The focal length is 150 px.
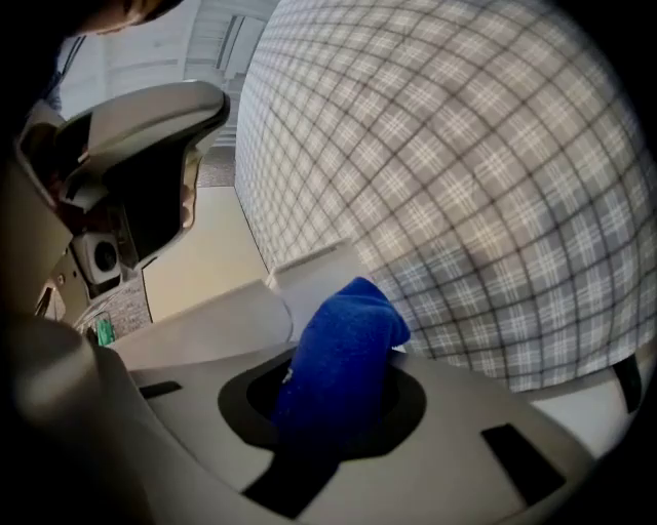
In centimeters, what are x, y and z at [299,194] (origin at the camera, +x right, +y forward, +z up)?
(-9.7, 45.8, 21.7)

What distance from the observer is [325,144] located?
32.0 cm

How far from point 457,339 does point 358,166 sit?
40.0 cm

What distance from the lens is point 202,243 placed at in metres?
0.928

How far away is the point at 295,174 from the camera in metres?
0.443

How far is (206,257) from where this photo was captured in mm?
915

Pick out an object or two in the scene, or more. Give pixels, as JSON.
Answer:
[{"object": "cloth", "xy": [344, 333]}]

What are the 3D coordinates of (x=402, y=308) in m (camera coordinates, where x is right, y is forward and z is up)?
(0.158, 0.313, -0.098)

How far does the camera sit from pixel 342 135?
0.926ft

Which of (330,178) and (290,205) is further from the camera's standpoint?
(290,205)

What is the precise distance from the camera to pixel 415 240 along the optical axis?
0.837 feet

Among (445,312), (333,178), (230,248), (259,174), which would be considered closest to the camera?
(445,312)

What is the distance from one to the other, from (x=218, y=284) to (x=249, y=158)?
813mm

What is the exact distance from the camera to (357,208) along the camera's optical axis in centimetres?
32.2

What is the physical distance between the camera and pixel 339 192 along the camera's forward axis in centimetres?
34.3

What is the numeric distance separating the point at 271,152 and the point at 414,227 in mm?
590

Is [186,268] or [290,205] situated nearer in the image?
[290,205]

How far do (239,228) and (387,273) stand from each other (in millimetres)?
1221
